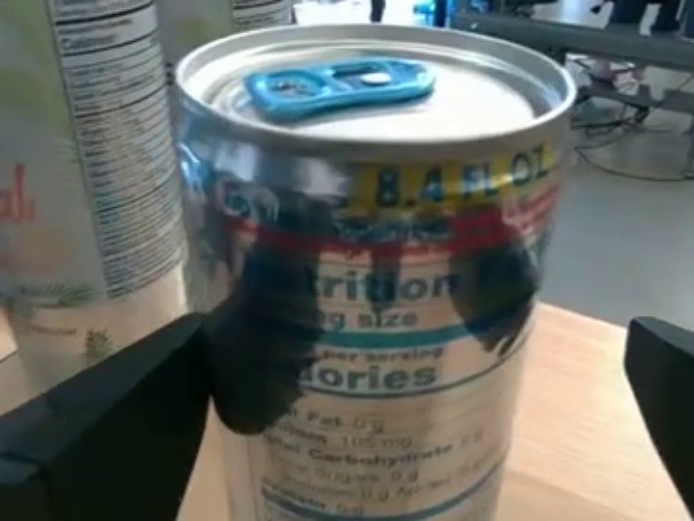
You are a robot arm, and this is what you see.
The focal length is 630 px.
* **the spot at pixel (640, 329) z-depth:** 9.9 centimetres
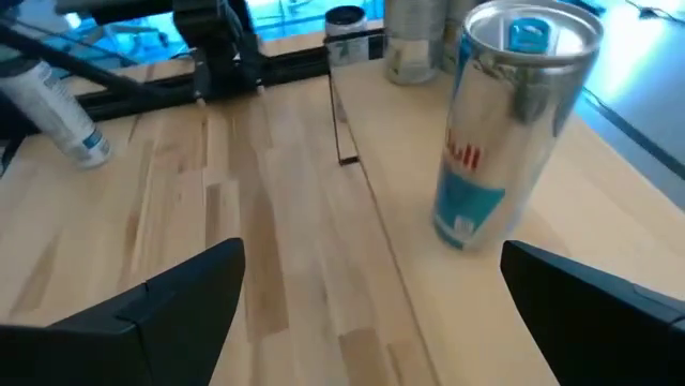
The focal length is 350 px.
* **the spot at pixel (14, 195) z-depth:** 50.1 centimetres
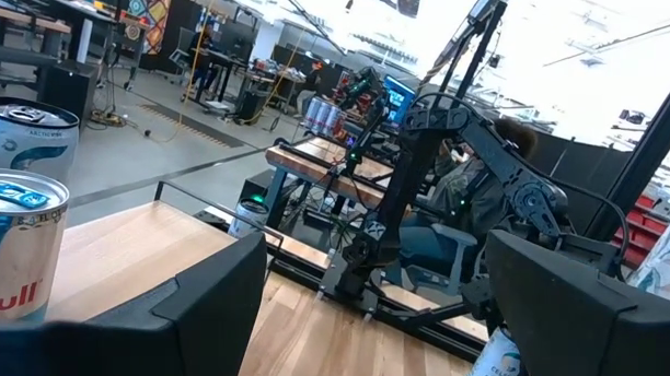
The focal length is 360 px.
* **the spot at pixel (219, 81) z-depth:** 557.8 centimetres
